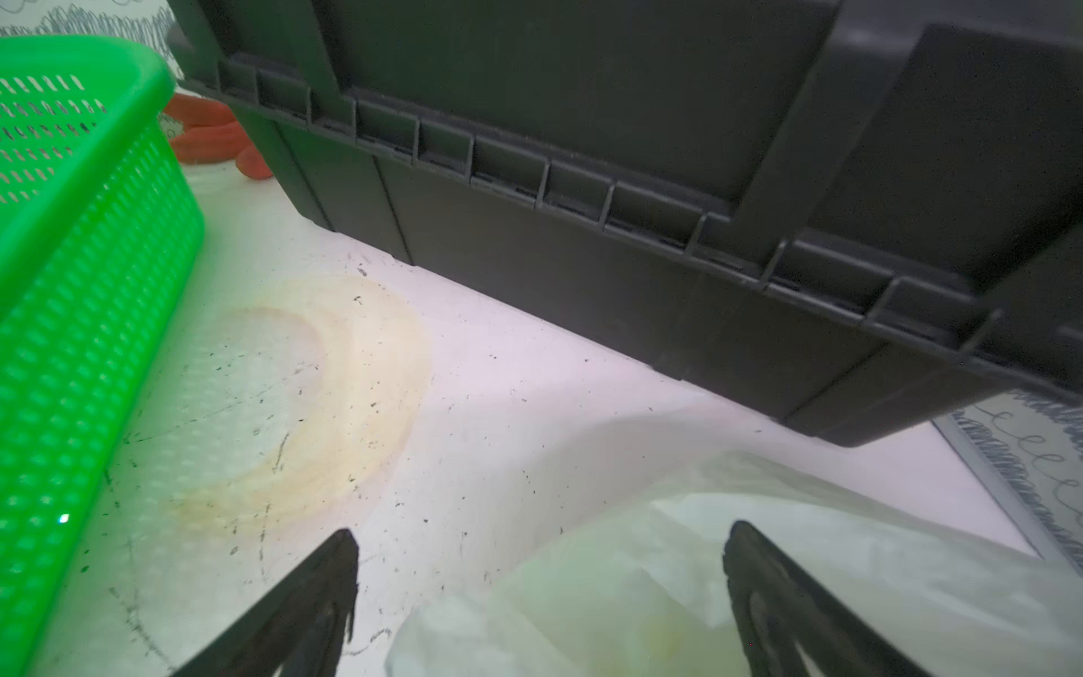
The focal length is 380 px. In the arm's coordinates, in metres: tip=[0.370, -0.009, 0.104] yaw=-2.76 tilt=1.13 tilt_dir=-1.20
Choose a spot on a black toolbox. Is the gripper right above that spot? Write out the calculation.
Black toolbox: pixel (776, 191)
Going straight down, the gripper lands at: (532, 591)
Error right in the image ≈ 0.074 m
Error up in the image ≈ 0.087 m
Image right, in the arm's axes = (cos(yaw), sin(yaw)) = (cos(-2.76), sin(-2.76)) = (-0.928, -0.372)
Image up, in the arm's axes = (-sin(yaw), cos(yaw)) = (0.372, -0.928)
Move = error right × image right + error up × image up = 0.074 × (-0.928, -0.372) + 0.087 × (0.372, -0.928) = (-0.036, -0.108) m
New position = tip + move = (0.370, -0.009) + (-0.036, -0.108) = (0.334, -0.117) m
Distance to move = √((-0.036)² + (-0.108)²) = 0.114 m
Lined up (within 0.02 m)? 0.114 ≥ 0.02, so no
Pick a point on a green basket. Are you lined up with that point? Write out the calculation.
Green basket: pixel (99, 212)
Going straight down, the gripper lands at: (532, 591)
Error right in the image ≈ -0.206 m
Error up in the image ≈ 0.128 m
Image right, in the arm's axes = (cos(yaw), sin(yaw)) = (cos(-2.76), sin(-2.76)) = (-0.928, -0.372)
Image up, in the arm's axes = (-sin(yaw), cos(yaw)) = (0.372, -0.928)
Move = error right × image right + error up × image up = -0.206 × (-0.928, -0.372) + 0.128 × (0.372, -0.928) = (0.239, -0.042) m
New position = tip + move = (0.370, -0.009) + (0.239, -0.042) = (0.609, -0.051) m
Distance to move = √(0.239² + (-0.042)²) = 0.243 m
Lined up (within 0.02 m)? 0.243 ≥ 0.02, so no
